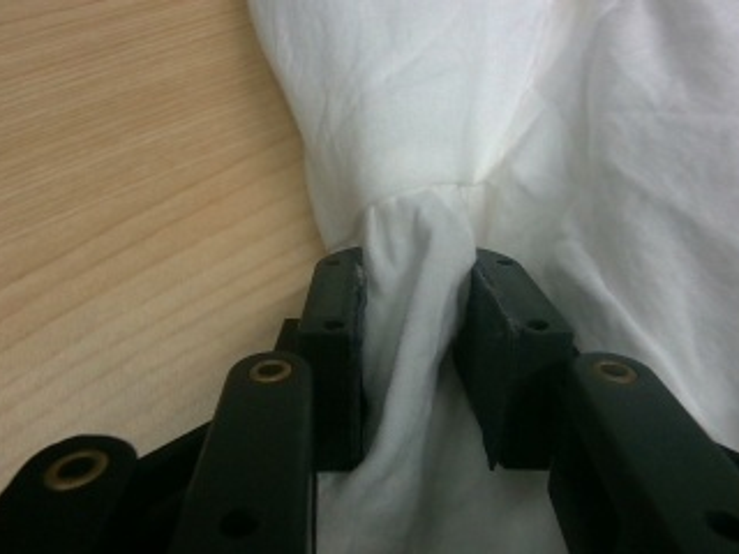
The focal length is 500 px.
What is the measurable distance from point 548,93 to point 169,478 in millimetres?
161

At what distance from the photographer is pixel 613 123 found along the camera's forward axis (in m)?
0.165

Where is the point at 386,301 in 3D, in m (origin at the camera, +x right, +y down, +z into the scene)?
(0.003, 0.005, 0.099)

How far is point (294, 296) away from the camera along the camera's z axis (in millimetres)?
121

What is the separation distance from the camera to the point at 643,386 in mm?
67

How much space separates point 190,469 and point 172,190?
8.6cm

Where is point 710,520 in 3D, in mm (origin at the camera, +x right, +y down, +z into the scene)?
(33, 24, 49)

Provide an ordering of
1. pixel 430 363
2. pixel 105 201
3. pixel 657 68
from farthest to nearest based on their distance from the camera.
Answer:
pixel 657 68
pixel 105 201
pixel 430 363

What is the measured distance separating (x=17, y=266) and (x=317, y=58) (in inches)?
3.60

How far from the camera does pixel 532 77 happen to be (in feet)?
0.549

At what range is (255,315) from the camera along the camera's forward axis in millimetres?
116

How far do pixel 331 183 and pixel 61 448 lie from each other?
0.262ft

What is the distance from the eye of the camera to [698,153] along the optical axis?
0.531 feet

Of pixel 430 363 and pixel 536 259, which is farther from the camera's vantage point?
pixel 536 259

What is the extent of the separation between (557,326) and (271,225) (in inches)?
3.11

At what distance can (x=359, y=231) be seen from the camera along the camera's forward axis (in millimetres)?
110

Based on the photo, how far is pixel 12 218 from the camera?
12.2cm

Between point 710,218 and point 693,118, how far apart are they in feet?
0.146

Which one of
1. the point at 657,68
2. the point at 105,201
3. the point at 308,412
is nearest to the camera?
the point at 308,412

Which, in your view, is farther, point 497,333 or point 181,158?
point 181,158

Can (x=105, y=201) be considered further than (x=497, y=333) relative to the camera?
Yes

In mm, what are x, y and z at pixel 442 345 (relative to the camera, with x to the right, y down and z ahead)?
(14, 13, 95)

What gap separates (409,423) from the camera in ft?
0.285
